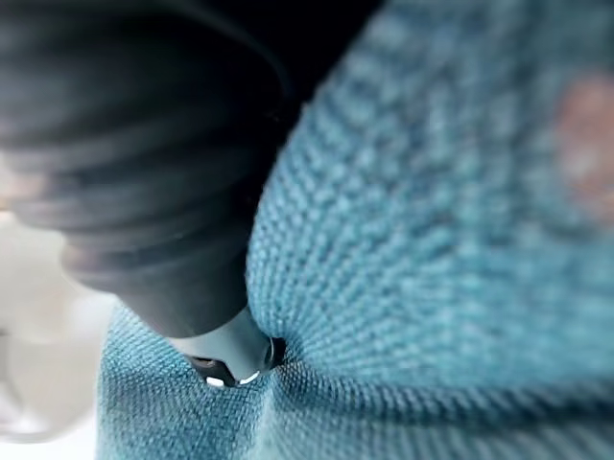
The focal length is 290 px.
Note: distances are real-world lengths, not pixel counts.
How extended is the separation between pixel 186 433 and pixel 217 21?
0.106m

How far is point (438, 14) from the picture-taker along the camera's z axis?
0.039 metres

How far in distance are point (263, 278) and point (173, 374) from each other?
5.5 cm

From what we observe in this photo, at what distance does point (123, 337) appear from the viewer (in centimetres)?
9.8

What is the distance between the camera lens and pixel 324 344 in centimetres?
7.3

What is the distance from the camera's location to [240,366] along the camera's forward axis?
84 mm

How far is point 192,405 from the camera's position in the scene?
93 millimetres

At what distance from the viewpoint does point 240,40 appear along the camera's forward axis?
0.153 feet

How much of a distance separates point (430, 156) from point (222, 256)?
46mm

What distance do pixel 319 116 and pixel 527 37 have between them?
0.030 meters

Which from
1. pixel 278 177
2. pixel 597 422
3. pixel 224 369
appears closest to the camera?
pixel 597 422

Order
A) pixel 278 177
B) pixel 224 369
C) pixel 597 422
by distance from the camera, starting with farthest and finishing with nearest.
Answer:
pixel 224 369, pixel 278 177, pixel 597 422

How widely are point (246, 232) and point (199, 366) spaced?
0.153 ft

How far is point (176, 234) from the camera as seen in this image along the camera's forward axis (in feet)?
0.196

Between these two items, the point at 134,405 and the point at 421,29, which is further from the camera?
the point at 134,405

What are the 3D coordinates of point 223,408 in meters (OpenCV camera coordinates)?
(-0.024, 0.052, 0.091)

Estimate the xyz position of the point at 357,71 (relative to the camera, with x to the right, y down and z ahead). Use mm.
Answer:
(9, -28, 47)

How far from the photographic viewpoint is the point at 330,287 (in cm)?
6.3

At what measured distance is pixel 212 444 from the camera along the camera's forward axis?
0.291ft

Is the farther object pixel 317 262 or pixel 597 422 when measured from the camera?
pixel 317 262

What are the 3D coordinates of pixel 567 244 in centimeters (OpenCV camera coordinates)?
(3.7, 0.0, 3.9)

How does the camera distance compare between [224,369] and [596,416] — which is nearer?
[596,416]

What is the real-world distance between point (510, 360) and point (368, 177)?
37 mm
